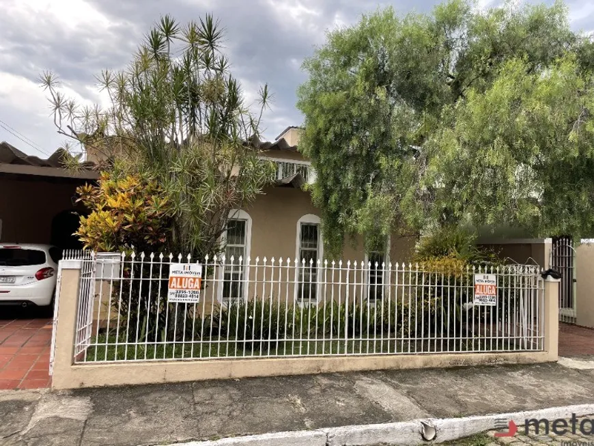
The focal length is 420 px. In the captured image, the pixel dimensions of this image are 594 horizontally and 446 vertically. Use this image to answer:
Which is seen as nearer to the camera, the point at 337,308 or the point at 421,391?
the point at 421,391

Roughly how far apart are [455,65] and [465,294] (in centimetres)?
439

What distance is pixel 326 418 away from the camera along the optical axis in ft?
13.9

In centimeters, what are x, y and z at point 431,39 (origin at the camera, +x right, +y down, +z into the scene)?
(246, -337, 771)

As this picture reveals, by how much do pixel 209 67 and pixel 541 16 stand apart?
6.16 m

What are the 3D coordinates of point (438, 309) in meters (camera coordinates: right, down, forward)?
(2.25, 1.38, 6.68)

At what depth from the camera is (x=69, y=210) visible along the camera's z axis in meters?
12.4

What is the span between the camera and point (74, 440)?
3602 mm

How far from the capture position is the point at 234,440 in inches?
144

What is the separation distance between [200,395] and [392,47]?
20.7 feet

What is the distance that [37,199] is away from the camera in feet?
39.7

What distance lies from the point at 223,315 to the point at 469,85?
19.7 feet

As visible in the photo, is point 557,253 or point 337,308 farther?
point 557,253

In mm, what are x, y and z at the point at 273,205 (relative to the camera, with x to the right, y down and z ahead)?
(-511, -370, 9117)

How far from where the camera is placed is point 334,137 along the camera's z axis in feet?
25.3

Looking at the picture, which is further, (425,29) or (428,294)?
(425,29)

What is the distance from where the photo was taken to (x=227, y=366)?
5.24 m

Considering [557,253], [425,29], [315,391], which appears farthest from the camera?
[557,253]

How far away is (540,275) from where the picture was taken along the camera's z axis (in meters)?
6.77

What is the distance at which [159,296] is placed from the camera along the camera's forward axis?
17.0ft

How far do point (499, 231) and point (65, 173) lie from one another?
918cm

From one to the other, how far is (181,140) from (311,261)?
2701 mm

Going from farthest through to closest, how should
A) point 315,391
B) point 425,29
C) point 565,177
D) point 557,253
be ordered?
point 557,253, point 425,29, point 565,177, point 315,391
